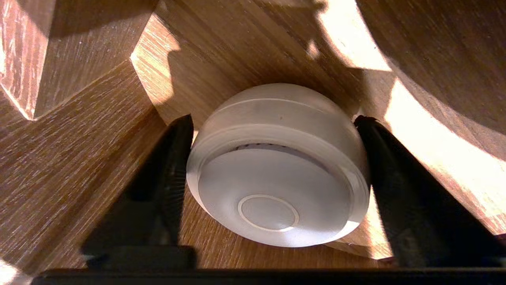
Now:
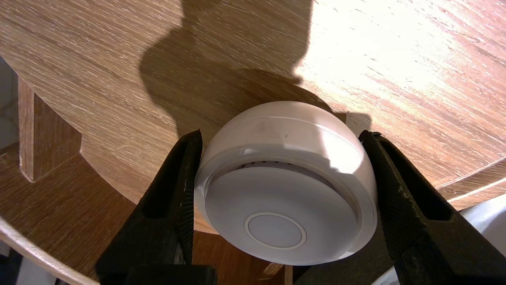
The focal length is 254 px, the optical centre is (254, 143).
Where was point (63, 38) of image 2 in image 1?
out of view
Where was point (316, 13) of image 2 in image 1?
out of view
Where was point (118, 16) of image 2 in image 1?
out of view
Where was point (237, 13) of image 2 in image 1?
out of view
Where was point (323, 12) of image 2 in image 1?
out of view
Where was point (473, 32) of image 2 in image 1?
out of view
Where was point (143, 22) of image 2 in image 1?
out of view
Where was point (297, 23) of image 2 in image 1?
out of view
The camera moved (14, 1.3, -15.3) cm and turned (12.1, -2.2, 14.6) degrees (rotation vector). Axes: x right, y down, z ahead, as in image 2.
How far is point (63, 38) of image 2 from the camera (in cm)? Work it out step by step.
Match in image 1: out of view, so can't triangulate
Estimated depth ≈ 13.8 cm
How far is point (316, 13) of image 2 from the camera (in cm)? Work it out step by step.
Match in image 1: out of view, so can't triangulate
Estimated depth ≈ 11.5 cm
